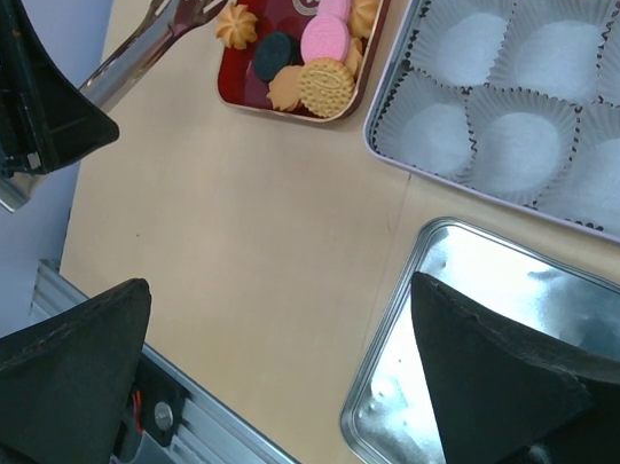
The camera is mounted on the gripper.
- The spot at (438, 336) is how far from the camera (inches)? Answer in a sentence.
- The spot at (438, 336) has a depth from the camera of 4.7 in.
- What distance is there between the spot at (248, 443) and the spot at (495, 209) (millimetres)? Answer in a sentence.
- The spot at (248, 443) and the spot at (495, 209) are 295 mm apart.
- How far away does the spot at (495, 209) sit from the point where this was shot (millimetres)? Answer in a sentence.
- From the viewpoint of this photo, the spot at (495, 209) is 294 mm away.
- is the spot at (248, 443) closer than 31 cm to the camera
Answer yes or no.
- no
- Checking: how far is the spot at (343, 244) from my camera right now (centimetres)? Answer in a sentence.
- In camera coordinates, the spot at (343, 244) has a depth of 36.2 cm.
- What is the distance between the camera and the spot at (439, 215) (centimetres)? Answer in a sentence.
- The z-distance from the camera to the spot at (439, 215) is 31.7 cm.
